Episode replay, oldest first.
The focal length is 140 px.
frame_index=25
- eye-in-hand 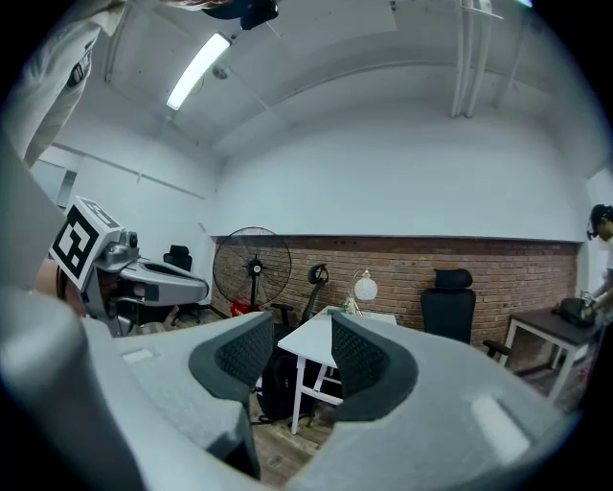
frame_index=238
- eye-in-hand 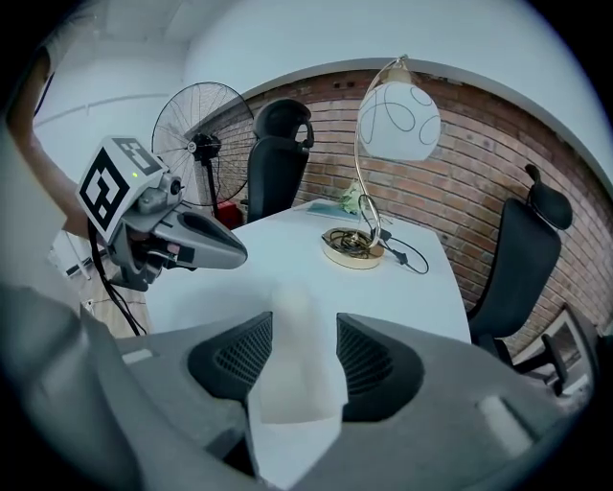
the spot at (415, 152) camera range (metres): 0.15
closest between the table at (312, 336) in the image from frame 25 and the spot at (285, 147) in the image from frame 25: table at (312, 336) in the image from frame 25
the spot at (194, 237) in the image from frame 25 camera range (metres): 2.36
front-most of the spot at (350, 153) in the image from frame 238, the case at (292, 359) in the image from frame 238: case at (292, 359) in the image from frame 238
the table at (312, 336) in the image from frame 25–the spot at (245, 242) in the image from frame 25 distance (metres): 1.11
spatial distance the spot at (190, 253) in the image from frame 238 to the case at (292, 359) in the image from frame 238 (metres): 0.16
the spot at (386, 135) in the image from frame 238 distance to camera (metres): 0.15
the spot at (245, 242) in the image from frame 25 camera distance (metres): 1.44
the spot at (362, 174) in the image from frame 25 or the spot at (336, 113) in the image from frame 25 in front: spot at (362, 174) in the image from frame 25
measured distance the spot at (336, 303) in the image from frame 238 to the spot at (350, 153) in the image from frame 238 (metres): 0.72
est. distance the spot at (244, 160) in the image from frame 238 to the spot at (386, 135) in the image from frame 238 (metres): 1.29
